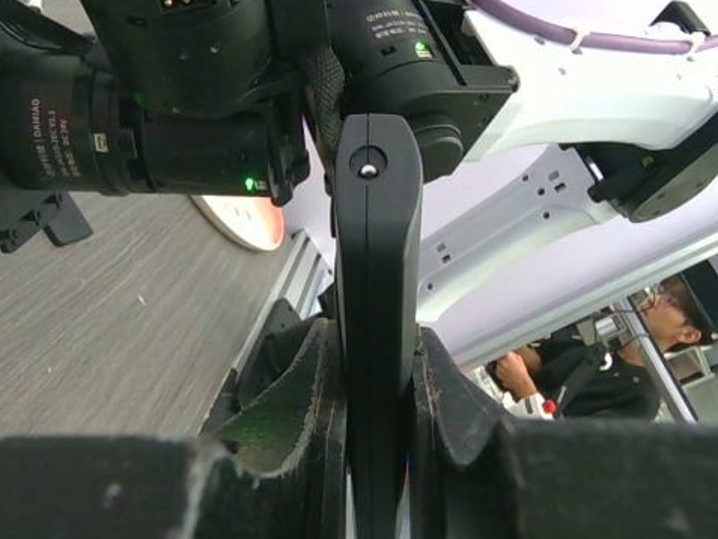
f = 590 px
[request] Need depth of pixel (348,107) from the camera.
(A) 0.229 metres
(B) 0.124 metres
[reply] (A)
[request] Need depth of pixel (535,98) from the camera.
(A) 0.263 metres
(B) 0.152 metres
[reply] (A)
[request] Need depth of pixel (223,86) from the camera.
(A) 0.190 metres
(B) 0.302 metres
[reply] (A)
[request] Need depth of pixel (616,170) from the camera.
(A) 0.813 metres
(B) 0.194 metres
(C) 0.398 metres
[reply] (C)
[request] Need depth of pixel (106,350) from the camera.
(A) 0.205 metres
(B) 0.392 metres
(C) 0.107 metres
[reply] (B)
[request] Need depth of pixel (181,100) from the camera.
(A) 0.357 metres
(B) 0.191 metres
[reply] (B)
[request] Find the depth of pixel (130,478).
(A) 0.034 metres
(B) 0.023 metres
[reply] (A)
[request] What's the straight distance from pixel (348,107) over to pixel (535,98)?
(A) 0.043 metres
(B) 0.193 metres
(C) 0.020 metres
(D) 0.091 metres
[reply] (D)
